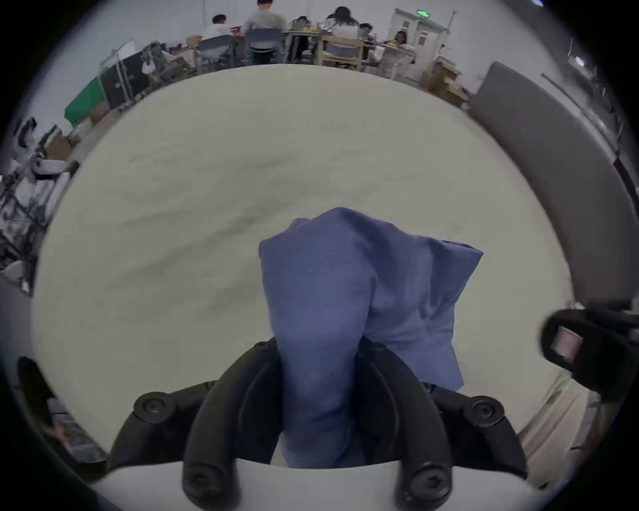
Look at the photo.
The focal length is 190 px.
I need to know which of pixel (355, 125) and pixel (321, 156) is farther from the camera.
pixel (355, 125)
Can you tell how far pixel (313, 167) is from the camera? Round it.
0.28 metres
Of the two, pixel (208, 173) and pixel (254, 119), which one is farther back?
pixel (254, 119)
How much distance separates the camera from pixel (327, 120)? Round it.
0.34 metres
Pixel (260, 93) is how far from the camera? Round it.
0.38 metres
